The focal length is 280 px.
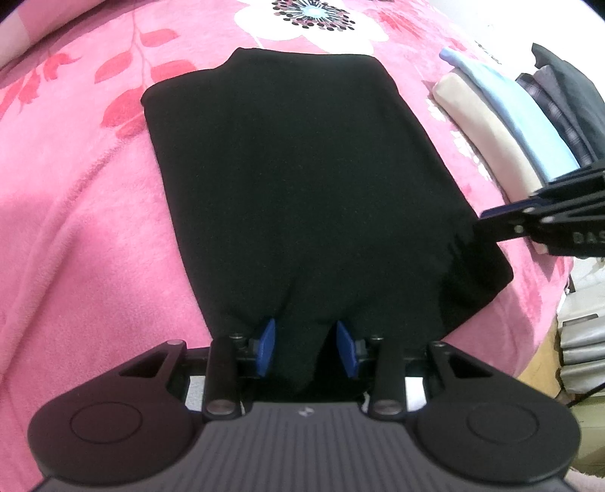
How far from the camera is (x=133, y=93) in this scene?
163 millimetres

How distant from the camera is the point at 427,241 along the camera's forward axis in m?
0.176

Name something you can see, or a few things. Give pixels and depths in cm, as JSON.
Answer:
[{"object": "black garment", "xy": [295, 182], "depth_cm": 16.4}, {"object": "pink flowered blanket", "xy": [76, 189], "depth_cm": 13.1}]

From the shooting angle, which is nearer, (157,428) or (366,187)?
(157,428)

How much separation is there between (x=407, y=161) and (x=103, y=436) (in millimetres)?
222

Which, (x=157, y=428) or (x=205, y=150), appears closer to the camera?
(x=157, y=428)

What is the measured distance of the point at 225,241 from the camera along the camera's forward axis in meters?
0.144

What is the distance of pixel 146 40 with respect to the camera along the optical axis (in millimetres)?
185

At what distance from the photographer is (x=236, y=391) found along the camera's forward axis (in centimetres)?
6.4

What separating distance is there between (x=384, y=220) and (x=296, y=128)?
0.085 metres

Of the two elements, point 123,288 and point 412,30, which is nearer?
point 123,288

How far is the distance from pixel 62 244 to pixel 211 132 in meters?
0.117

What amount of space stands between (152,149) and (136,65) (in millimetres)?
115

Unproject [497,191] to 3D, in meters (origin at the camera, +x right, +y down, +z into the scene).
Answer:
(0.197, -0.067, 0.232)

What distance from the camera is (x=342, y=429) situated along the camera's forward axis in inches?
1.98

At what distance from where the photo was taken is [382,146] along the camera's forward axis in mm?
189

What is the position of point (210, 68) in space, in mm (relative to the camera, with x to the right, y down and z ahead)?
(-79, -160, 189)

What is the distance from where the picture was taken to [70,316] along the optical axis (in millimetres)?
111
